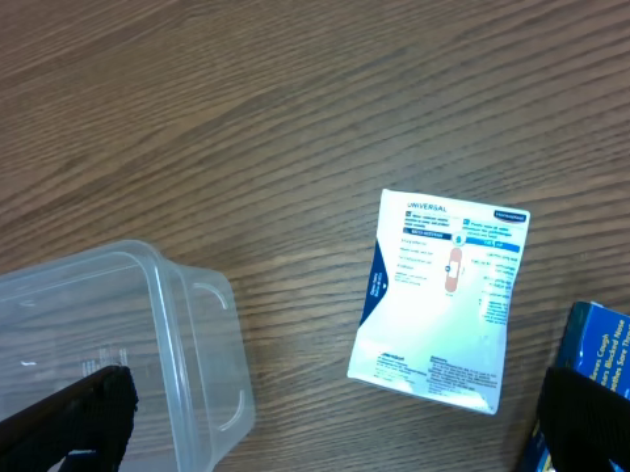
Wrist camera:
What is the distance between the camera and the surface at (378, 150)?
approximately 11.1 inches

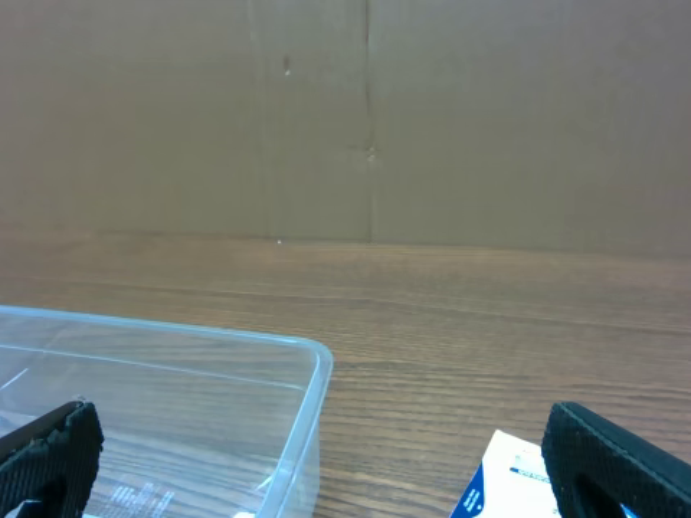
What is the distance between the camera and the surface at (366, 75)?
approximately 22.0 inches

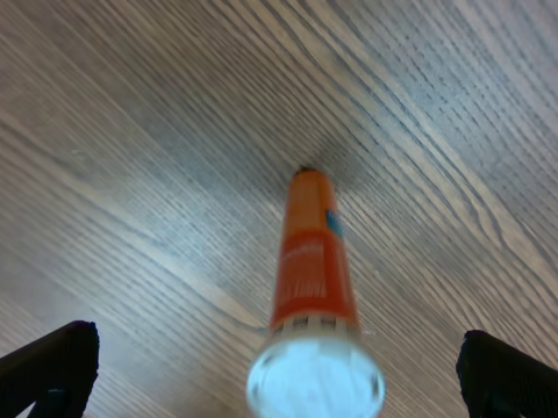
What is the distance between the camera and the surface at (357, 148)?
approximately 8.0 inches

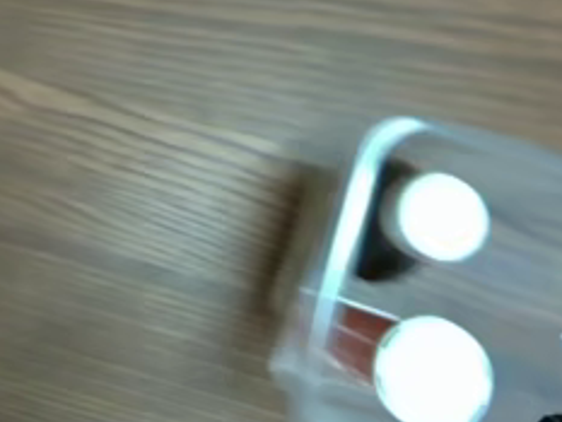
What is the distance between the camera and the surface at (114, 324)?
approximately 14.5 inches

